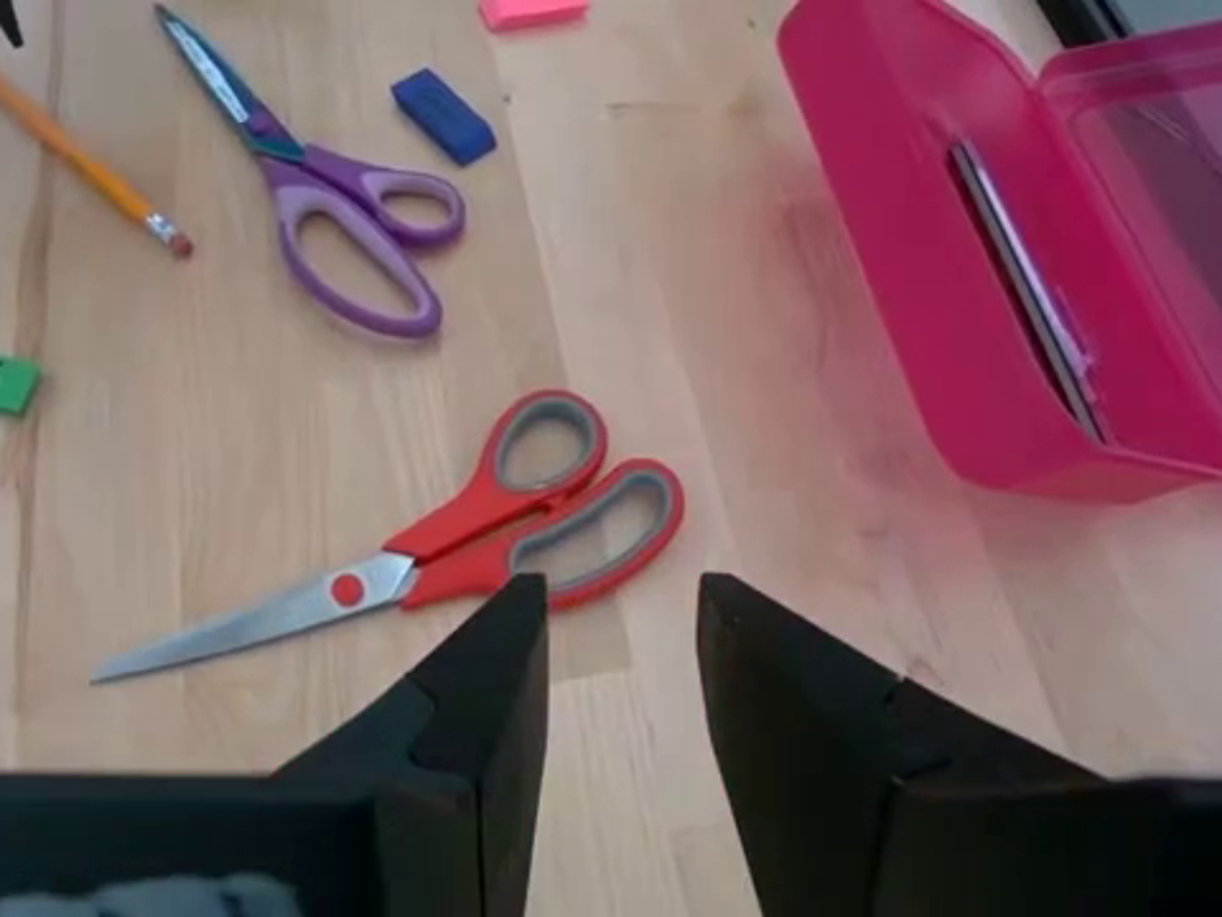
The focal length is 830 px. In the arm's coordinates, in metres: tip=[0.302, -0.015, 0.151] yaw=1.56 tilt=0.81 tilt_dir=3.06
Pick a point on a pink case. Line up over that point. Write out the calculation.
Pink case: pixel (1167, 154)
Spot straight below the gripper: (531, 751)
Gap right in the image ≈ 0.293 m
Gap up in the image ≈ 0.265 m
Image right, in the arm's axes = (cos(yaw), sin(yaw)) = (cos(1.56), sin(1.56)) = (0.011, 1.000)
Image up, in the arm's axes = (-sin(yaw), cos(yaw)) = (-1.000, 0.011)
Move = gap right * image right + gap up * image up = 0.293 * (0.011, 1.000) + 0.265 * (-1.000, 0.011) = (-0.262, 0.296) m
Target = tip + move = (0.302, -0.015) + (-0.262, 0.296) = (0.040, 0.281) m
Distance to move = sqrt((-0.262)^2 + 0.296^2) = 0.395 m
Lined up already (within 0.02 m)? 0.395 >= 0.02, so no
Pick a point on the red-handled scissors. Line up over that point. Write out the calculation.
Red-handled scissors: pixel (454, 556)
Spot straight below the gripper: (531, 751)
Gap right in the image ≈ -0.027 m
Gap up in the image ≈ 0.059 m
Image right, in the arm's axes = (cos(yaw), sin(yaw)) = (cos(1.56), sin(1.56)) = (0.011, 1.000)
Image up, in the arm's axes = (-sin(yaw), cos(yaw)) = (-1.000, 0.011)
Move = gap right * image right + gap up * image up = -0.027 * (0.011, 1.000) + 0.059 * (-1.000, 0.011) = (-0.059, -0.026) m
Target = tip + move = (0.302, -0.015) + (-0.059, -0.026) = (0.243, -0.041) m
Distance to move = sqrt((-0.059)^2 + (-0.026)^2) = 0.064 m
Lined up already (within 0.02 m)? 0.064 >= 0.02, so no
